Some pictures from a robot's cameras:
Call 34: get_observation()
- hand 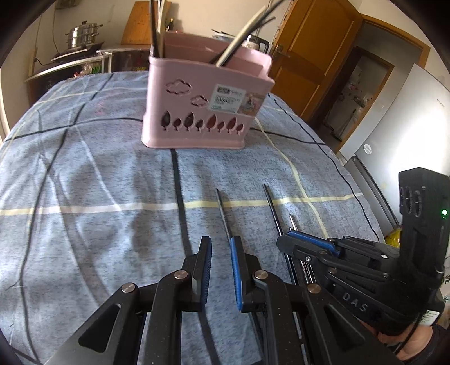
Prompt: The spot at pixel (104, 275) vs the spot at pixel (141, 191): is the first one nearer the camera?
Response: yes

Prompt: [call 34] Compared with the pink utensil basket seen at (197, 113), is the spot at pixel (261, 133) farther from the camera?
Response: yes

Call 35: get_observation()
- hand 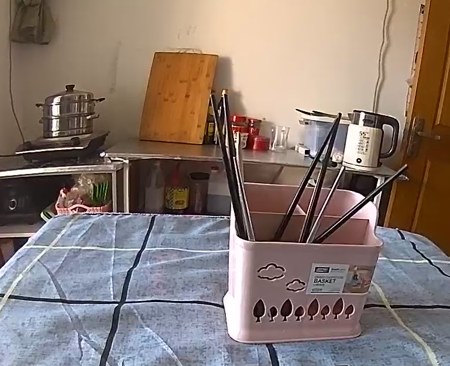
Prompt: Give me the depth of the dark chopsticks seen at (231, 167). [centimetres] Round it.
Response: around 33 centimetres

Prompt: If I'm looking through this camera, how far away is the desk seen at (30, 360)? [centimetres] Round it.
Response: around 28 centimetres

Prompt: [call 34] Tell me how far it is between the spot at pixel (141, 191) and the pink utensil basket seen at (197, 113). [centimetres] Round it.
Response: around 11 centimetres

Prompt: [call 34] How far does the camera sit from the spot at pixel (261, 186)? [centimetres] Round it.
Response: around 21 centimetres

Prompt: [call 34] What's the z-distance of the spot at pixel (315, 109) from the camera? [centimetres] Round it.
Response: around 154 centimetres

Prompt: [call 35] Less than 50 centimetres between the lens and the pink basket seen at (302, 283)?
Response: yes

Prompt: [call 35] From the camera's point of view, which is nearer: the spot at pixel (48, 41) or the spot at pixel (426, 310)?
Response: the spot at pixel (426, 310)

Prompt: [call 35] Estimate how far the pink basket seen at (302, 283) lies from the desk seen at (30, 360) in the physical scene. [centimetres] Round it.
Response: around 28 centimetres

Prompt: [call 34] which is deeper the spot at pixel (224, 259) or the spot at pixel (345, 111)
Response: the spot at pixel (345, 111)

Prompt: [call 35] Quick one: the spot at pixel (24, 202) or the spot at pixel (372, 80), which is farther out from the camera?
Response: the spot at pixel (372, 80)

